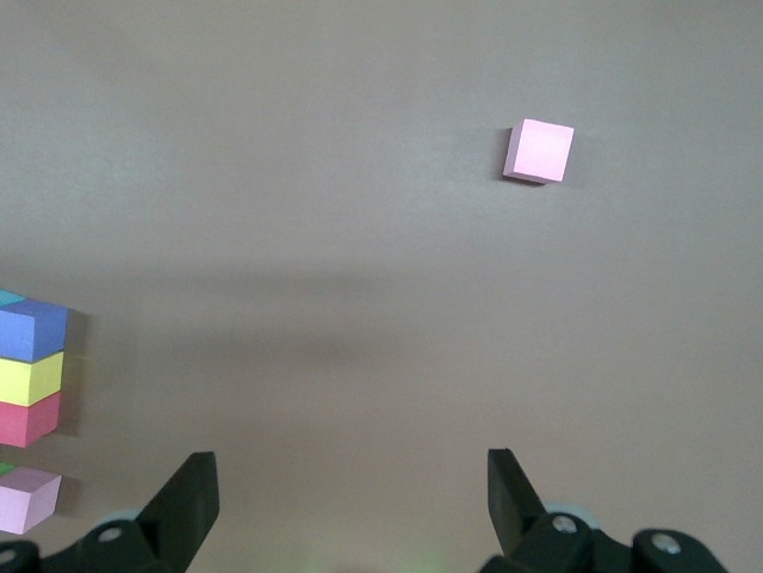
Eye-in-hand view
Input: Suppose this picture is shown in a mirrored, selfie-style preview. Does the stray pink block at 539,146 appear on the left or right side of the yellow block at 28,382?
1: right
2: left
Output: 2
Input: Measuring x from the photo's centre, increasing to the left, is the stray pink block at 539,146's horizontal error negative or positive?
1: negative
2: positive
Output: 1
